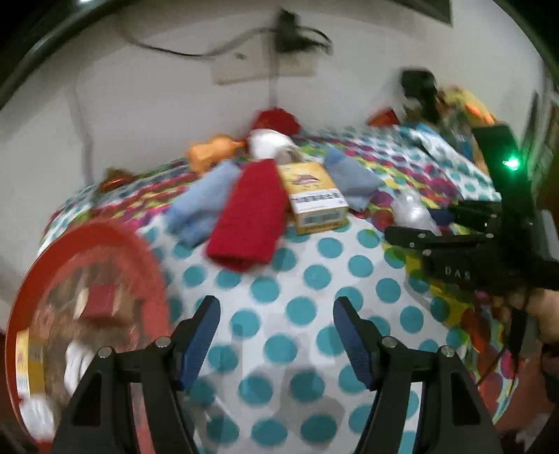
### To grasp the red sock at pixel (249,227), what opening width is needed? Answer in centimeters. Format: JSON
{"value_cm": 5.6}

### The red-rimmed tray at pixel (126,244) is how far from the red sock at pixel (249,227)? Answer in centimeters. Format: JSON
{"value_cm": 14.9}

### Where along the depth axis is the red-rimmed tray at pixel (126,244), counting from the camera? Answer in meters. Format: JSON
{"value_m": 0.196}

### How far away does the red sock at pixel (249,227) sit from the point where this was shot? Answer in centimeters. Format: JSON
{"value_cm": 16.2}

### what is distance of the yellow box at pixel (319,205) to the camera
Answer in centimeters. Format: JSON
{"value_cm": 19.1}

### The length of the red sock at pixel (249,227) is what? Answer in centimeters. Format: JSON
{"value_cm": 9.5}

